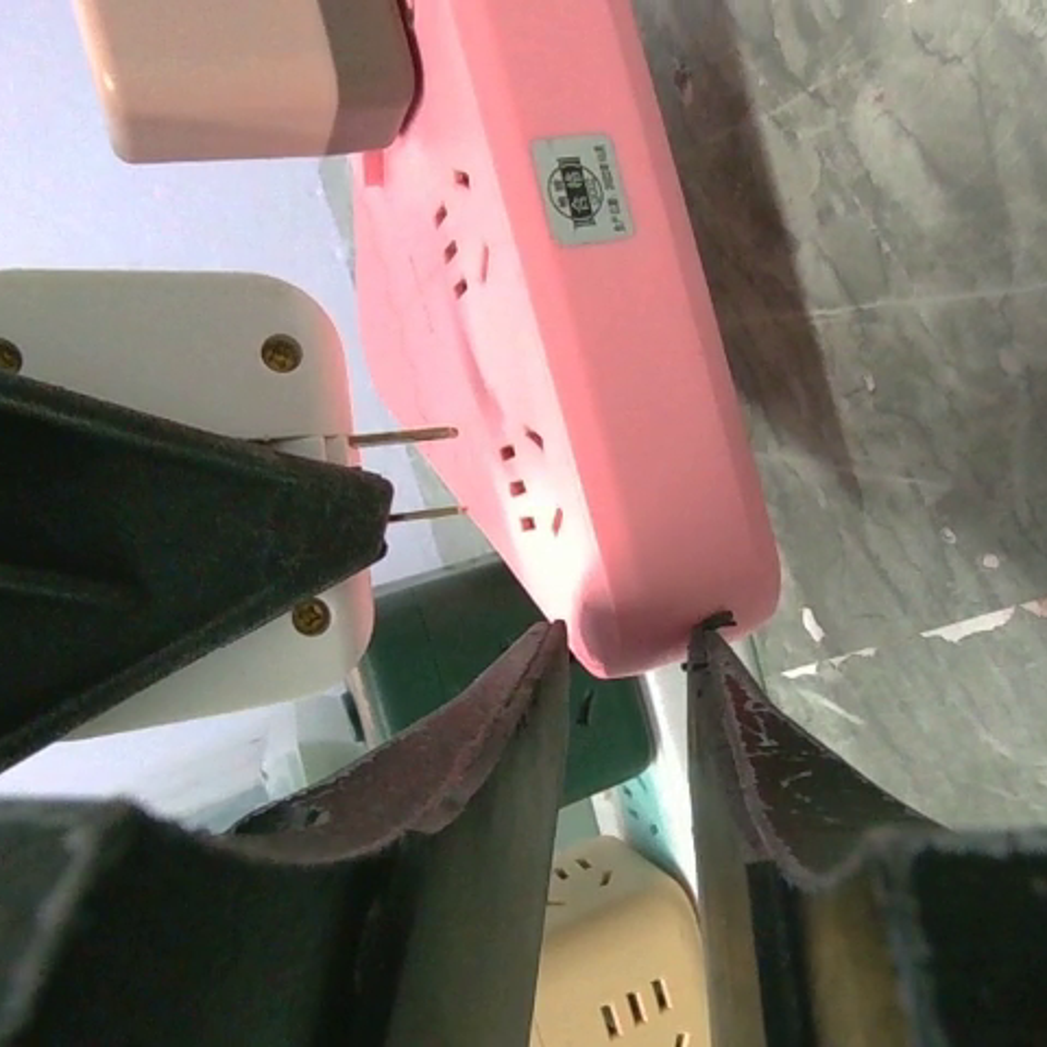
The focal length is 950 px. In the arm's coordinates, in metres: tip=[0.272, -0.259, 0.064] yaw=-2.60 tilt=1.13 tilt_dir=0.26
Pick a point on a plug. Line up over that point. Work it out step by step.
Plug: pixel (179, 339)
Where the gripper would land: (626, 639)
Offset right in the image ≈ -0.040 m
Offset up in the image ≈ 0.045 m
Image right, in the arm's axes = (cos(yaw), sin(yaw)) = (cos(-2.60), sin(-2.60)) = (-0.857, -0.516)
Image up, in the arm's axes = (-sin(yaw), cos(yaw)) = (0.516, -0.857)
Move = offset right * image right + offset up * image up = -0.040 * (-0.857, -0.516) + 0.045 * (0.516, -0.857) = (0.057, -0.018) m
Goal = tip + move = (0.272, -0.259) + (0.057, -0.018) = (0.329, -0.277) m
Distance to move = sqrt(0.057^2 + (-0.018)^2) = 0.060 m
Lined up before moving (within 0.02 m)? 0.060 >= 0.02, so no
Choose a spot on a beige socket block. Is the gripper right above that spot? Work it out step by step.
Beige socket block: pixel (616, 971)
Where the gripper would land: (626, 639)
Offset right in the image ≈ -0.008 m
Offset up in the image ≈ -0.113 m
Image right, in the arm's axes = (cos(yaw), sin(yaw)) = (cos(-2.60), sin(-2.60)) = (-0.857, -0.516)
Image up, in the arm's axes = (-sin(yaw), cos(yaw)) = (0.516, -0.857)
Move = offset right * image right + offset up * image up = -0.008 * (-0.857, -0.516) + (-0.113) * (0.516, -0.857) = (-0.051, 0.101) m
Goal = tip + move = (0.272, -0.259) + (-0.051, 0.101) = (0.221, -0.158) m
Distance to move = sqrt((-0.051)^2 + 0.101^2) = 0.113 m
Lined up (within 0.02 m)? 0.113 >= 0.02, so no
